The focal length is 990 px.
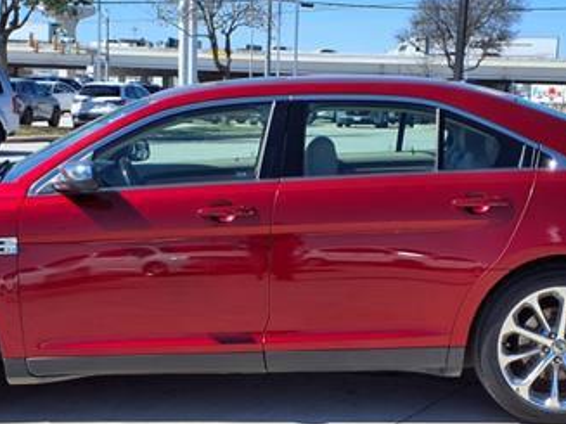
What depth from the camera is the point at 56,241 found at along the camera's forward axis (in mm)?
4436

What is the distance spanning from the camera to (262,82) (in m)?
4.76

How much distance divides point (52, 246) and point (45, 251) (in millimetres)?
39

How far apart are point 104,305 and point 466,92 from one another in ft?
6.44

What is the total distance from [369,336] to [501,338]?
603 millimetres

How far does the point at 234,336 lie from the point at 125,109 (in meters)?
1.26

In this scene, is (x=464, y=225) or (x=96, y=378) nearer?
(x=464, y=225)

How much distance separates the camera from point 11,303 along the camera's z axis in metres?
4.46

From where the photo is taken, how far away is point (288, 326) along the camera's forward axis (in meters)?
4.51

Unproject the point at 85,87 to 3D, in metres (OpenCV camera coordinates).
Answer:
(-6.72, -4.24, 33.71)

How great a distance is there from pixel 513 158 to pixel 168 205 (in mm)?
1603

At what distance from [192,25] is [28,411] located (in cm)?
2944

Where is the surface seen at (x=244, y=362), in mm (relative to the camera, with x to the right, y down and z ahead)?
(-176, 697, 4557)

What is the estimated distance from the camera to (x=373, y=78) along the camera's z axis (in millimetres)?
4843

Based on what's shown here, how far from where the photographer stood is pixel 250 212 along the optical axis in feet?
14.6

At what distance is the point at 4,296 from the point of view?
14.6ft

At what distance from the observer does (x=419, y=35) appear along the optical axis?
80659mm

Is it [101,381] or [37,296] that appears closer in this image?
[37,296]

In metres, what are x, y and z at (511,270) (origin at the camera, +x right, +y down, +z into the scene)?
(1.04, 0.27, 4.51)

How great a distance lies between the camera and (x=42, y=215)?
4.45m
